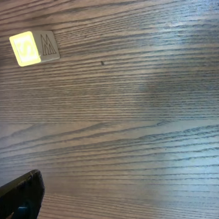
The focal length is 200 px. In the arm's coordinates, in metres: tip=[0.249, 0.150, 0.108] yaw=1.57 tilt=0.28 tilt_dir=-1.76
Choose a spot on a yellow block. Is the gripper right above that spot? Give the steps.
Yellow block: at (27, 48)
Spot straight below the gripper: (169, 102)
Gap right in the image ≈ -0.139 m
Gap up in the image ≈ 0.051 m
Image right, in the arm's axes = (cos(yaw), sin(yaw)) = (cos(1.57), sin(1.57)) = (0.001, 1.000)
Image up, in the arm's axes = (-sin(yaw), cos(yaw)) = (-1.000, 0.001)
Move = gap right * image right + gap up * image up = -0.139 * (0.001, 1.000) + 0.051 * (-1.000, 0.001) = (-0.051, -0.139) m
New position = tip + move = (0.249, 0.150) + (-0.051, -0.139) = (0.198, 0.011) m
Distance to move = sqrt((-0.051)^2 + (-0.139)^2) = 0.148 m
Lined up (within 0.02 m)? 0.148 >= 0.02, so no
